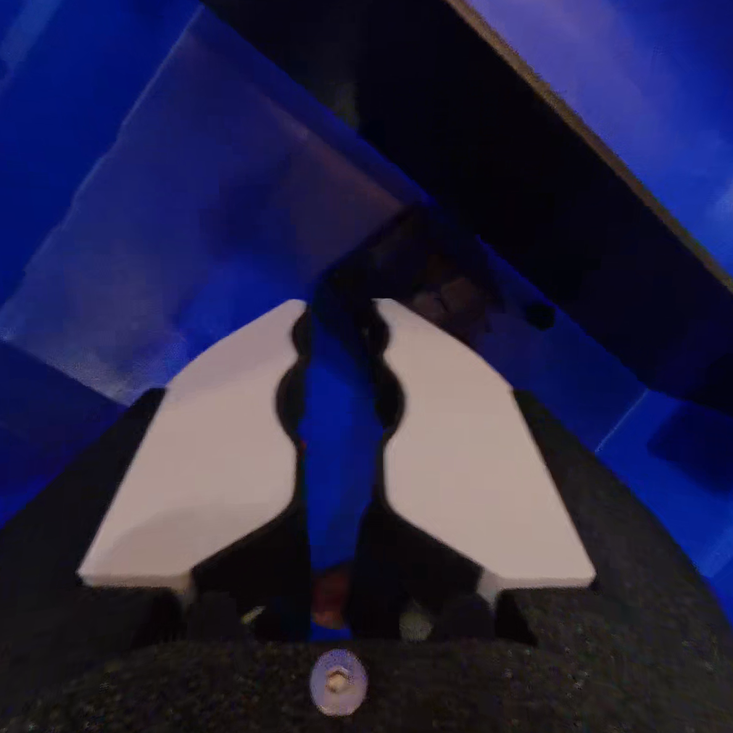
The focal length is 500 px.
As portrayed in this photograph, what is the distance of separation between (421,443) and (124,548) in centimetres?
4.6

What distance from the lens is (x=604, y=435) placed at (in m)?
0.182

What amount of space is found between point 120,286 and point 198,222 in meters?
0.028

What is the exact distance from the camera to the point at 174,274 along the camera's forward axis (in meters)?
0.137

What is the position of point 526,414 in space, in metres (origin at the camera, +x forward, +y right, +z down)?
(0.091, 0.029, 0.008)

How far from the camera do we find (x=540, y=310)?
16.1cm

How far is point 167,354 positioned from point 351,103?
0.085 meters

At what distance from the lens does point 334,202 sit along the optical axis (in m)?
0.139

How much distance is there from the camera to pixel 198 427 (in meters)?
0.085

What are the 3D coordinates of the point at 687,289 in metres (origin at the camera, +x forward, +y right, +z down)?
(0.096, 0.060, -0.015)

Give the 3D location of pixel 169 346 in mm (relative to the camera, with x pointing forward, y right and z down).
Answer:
(143, -58, -7)

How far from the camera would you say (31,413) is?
0.460ft

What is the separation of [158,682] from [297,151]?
0.123 m

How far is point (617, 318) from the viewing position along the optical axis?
0.136m

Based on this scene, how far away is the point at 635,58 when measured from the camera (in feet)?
0.477

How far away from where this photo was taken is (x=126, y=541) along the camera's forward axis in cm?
6.7
